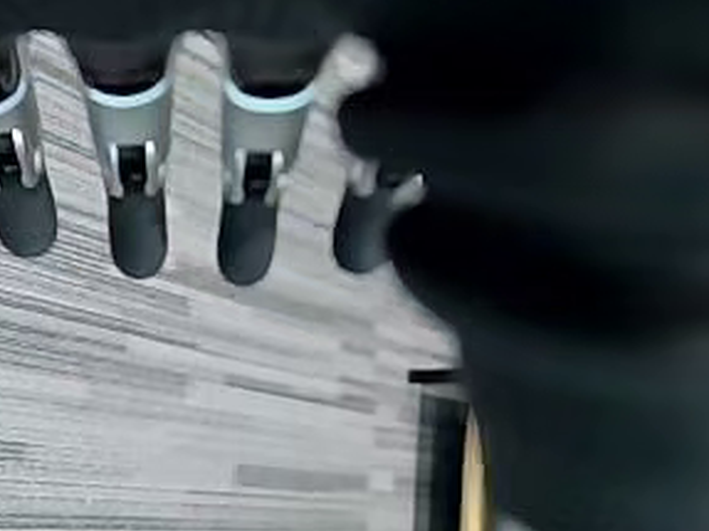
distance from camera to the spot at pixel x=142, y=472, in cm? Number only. 81.7
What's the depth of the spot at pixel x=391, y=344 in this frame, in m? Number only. 1.255
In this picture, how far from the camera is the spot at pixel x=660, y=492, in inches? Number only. 2.7
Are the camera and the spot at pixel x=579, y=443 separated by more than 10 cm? No.
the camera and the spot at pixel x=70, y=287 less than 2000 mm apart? Yes.
